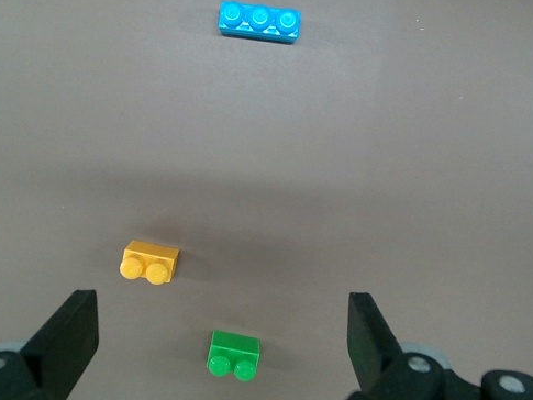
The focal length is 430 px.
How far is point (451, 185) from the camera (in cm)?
56.0
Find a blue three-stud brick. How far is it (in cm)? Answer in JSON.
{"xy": [259, 20], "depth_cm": 48.5}
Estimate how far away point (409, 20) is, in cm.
54.1
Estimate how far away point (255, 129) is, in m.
0.549
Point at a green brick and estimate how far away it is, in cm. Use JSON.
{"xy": [234, 354], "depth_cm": 53.0}
